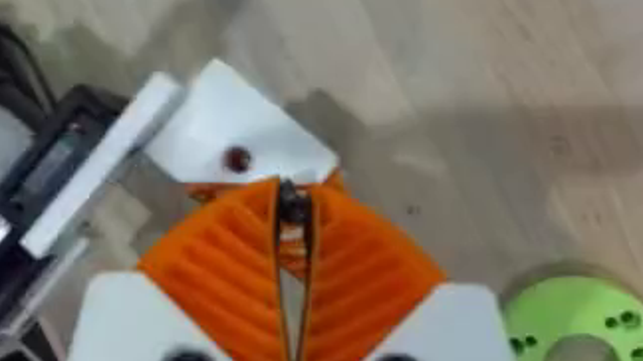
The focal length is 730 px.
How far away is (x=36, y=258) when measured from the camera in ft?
0.804

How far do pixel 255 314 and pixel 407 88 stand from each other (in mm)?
287

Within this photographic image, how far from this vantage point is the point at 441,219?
402 mm

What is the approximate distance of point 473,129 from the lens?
39.7 centimetres

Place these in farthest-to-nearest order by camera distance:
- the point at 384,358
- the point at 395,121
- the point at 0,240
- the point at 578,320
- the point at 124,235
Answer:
the point at 124,235
the point at 395,121
the point at 578,320
the point at 0,240
the point at 384,358

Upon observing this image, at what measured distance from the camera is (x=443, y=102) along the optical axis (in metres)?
0.398

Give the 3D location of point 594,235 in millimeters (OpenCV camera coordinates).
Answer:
(142, 29, 391)

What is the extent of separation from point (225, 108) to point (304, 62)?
18.0 cm

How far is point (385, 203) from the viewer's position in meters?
0.406

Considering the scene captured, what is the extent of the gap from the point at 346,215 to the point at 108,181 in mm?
101

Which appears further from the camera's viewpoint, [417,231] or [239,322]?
[417,231]

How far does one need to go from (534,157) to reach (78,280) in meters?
0.276

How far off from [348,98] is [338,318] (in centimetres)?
28.5

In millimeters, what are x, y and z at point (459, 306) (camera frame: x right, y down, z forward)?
(24, 22, 131)

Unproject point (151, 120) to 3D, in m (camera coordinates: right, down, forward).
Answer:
(-0.053, -0.019, 0.222)

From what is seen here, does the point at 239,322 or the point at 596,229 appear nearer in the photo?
the point at 239,322

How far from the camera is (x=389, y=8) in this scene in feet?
1.309

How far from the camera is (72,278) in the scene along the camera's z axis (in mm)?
438

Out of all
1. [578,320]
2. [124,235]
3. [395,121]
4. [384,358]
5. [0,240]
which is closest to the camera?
[384,358]

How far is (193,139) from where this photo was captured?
23.5cm

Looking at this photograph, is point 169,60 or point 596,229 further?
point 169,60

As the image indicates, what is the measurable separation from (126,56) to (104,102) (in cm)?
20.6

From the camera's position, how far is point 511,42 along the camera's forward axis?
39.1 cm
